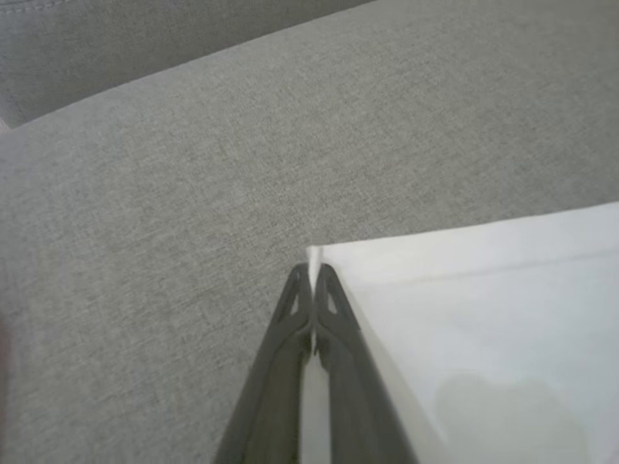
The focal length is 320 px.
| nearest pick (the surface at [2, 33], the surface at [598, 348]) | The surface at [598, 348]. |
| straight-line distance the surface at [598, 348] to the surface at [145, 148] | 17 cm. |
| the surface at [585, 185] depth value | 12 cm. |
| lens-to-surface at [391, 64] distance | 14 cm. |
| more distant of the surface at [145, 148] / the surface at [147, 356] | The surface at [145, 148]. |
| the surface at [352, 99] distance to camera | 13 cm. |
